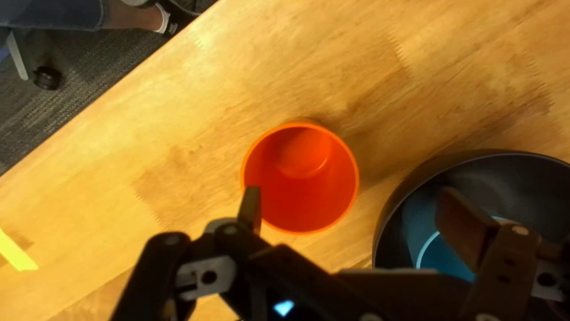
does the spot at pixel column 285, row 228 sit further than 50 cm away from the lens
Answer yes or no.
No
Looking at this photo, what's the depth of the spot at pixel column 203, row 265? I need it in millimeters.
The spot at pixel column 203, row 265 lies at roughly 111 mm from the camera.
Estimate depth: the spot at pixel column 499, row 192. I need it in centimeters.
From the viewpoint of this photo, the spot at pixel column 499, row 192 is 28.7 cm away.
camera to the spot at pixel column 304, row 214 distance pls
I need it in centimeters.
From the lens, the spot at pixel column 304, row 214 is about 24.0 cm away.
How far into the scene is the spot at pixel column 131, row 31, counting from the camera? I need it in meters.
The distance between the lens and the spot at pixel column 131, row 31 is 0.976 m.
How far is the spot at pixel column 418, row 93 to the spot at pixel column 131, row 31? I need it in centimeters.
Between the spot at pixel column 418, row 93 and the spot at pixel column 131, row 31, the distance is 96.7 cm.
